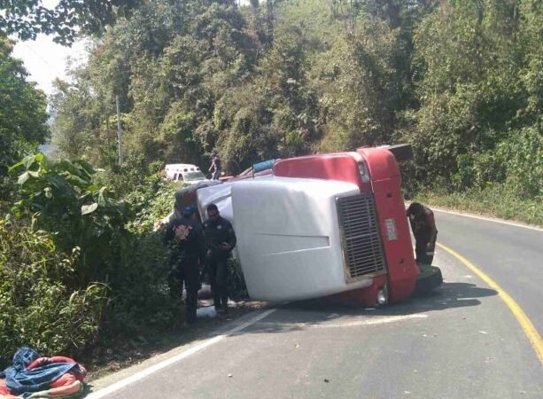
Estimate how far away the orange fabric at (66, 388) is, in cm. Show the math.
Opposite edges: (49, 396), (82, 385)
True size ≈ 30.2 cm
Apparent size = √((82 - 49)² + (396 - 385)²) = 35 px
Focal length ≈ 640 px
Distance = focal length · true size / apparent size = 640 · 30.2 / 35 = 552.2 cm
